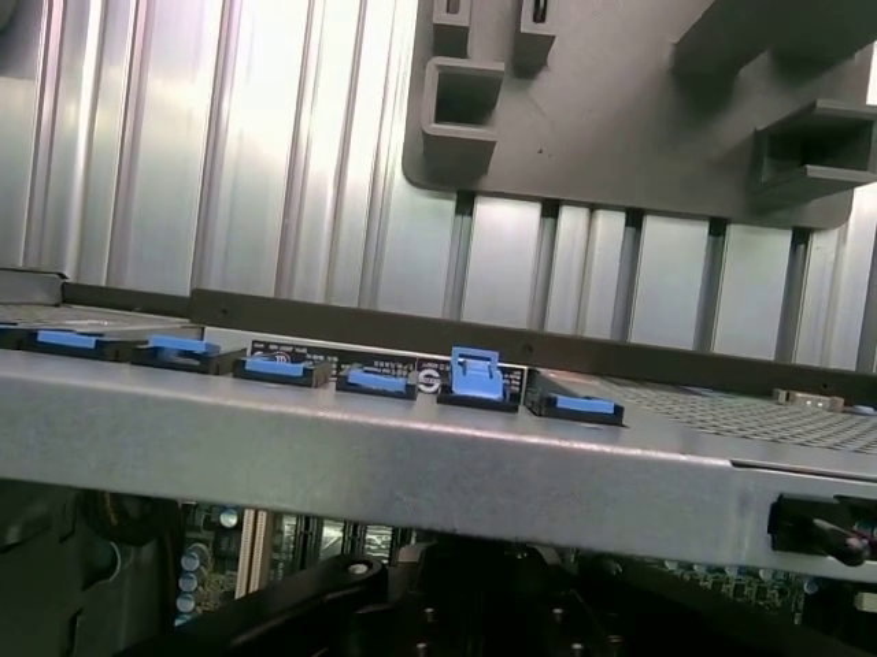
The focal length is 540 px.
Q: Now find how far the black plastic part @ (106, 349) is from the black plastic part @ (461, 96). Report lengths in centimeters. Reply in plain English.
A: Roughly 16.9 cm in a straight line.
